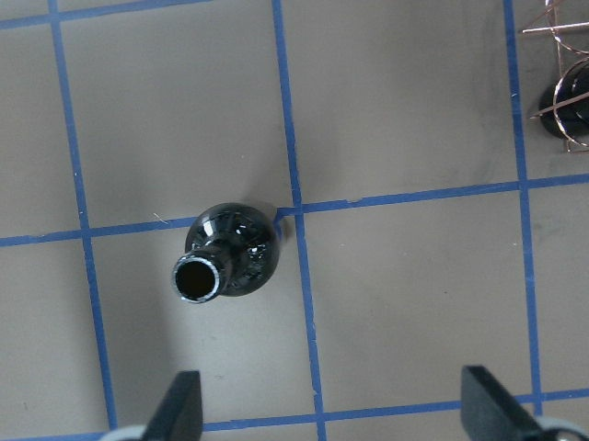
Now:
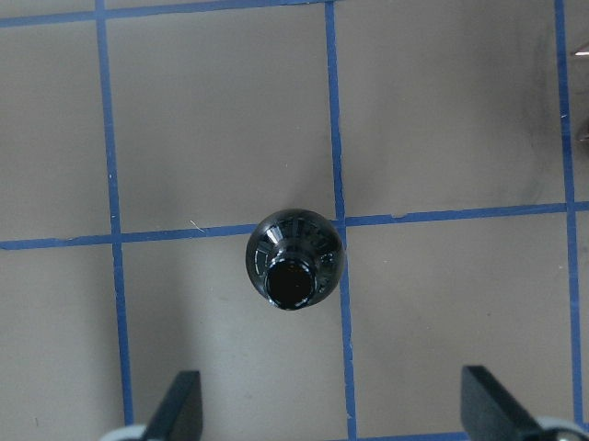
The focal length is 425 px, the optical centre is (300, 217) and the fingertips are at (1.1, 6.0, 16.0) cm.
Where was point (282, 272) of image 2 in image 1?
[191, 267]
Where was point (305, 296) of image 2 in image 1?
[210, 290]
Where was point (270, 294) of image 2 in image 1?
[179, 288]
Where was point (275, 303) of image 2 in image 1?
[184, 296]
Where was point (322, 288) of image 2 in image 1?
[257, 277]
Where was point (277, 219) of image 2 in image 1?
[215, 212]
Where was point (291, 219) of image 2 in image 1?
[228, 212]
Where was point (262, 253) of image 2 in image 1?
[197, 245]
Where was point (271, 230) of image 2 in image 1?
[208, 222]
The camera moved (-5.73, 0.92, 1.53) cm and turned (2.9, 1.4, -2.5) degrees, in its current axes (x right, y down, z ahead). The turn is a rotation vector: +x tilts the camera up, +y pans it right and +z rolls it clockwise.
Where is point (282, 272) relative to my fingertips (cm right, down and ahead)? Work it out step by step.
In image 1: (191, 267)
Lens distortion: small
Corrected for the turn = (191, 267) rotated by (-2.9, -1.4, 2.5) degrees = (176, 284)
Parallax in x = 176 − 282 = -106 px
Pixels from centre = 176 − 300 = -124 px
Depth = (focal length × move right − pixels from centre × move ahead) ÷ parallax = (425 × (-5.73) − (-124) × 1.53) ÷ (-106) = (-2435.25 − (-189.72)) ÷ (-106) = -2245.53 ÷ (-106) = 21.2 cm
Right of the camera = (x − centre x) × depth ÷ focal length = (282 − 300) × 21.2 ÷ 425 = -0.9 cm
Down from the camera = (y − centre y) × depth ÷ focal length = (272 − 217) × 21.2 ÷ 425 = 2.7 cm
Offset = (right, down, depth) − fingertips = (-0.9, 2.7, 21.2) − (1.1, 6.0, 16.0) = (-2.0, -3.3, 5.2) cm
Between the fingers? no
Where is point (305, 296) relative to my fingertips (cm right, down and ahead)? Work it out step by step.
In image 1: (210, 290)
Lens distortion: small
Corrected for the turn = (210, 290) rotated by (-2.9, -1.4, 2.5) degrees = (195, 309)
Parallax in x = 195 − 305 = -110 px
Pixels from centre = 195 − 300 = -105 px
Depth = (focal length × move right − pixels from centre × move ahead) ÷ parallax = (425 × (-5.73) − (-105) × 1.53) ÷ (-110) = (-2435.25 − (-160.65)) ÷ (-110) = -2274.6 ÷ (-110) = 20.7 cm
Right of the camera = (x − centre x) × depth ÷ focal length = (305 − 300) × 20.7 ÷ 425 = 0.2 cm
Down from the camera = (y − centre y) × depth ÷ focal length = (296 − 217) × 20.7 ÷ 425 = 3.8 cm
Offset = (right, down, depth) − fingertips = (0.2, 3.8, 20.7) − (1.1, 6.0, 16.0) = (-0.9, -2.2, 4.7) cm
Between the fingers? no
